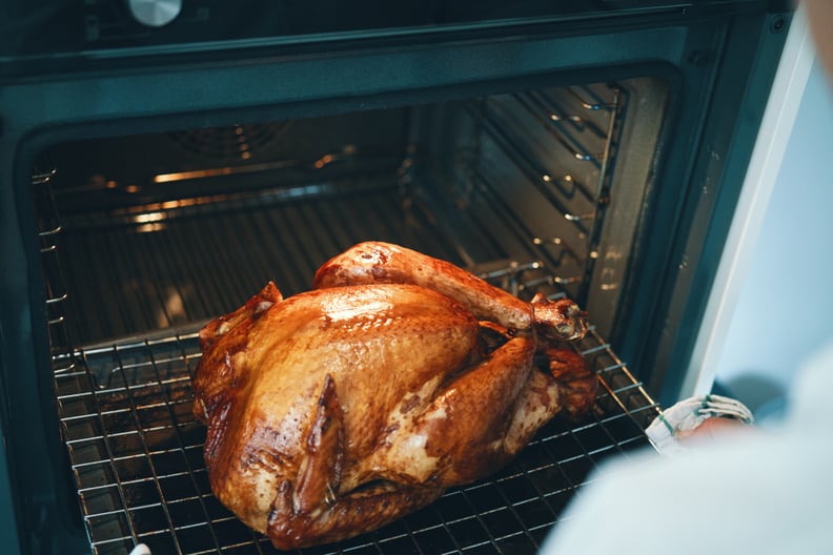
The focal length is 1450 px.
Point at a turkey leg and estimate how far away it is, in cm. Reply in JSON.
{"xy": [449, 286], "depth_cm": 109.2}
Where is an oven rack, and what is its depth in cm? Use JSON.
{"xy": [181, 504], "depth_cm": 105.8}
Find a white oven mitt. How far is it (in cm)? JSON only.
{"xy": [692, 419], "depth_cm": 118.2}
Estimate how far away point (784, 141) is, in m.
1.077
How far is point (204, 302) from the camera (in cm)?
132.6
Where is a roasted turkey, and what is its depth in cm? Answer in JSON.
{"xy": [376, 391], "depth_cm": 99.7}
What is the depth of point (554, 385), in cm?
108.8
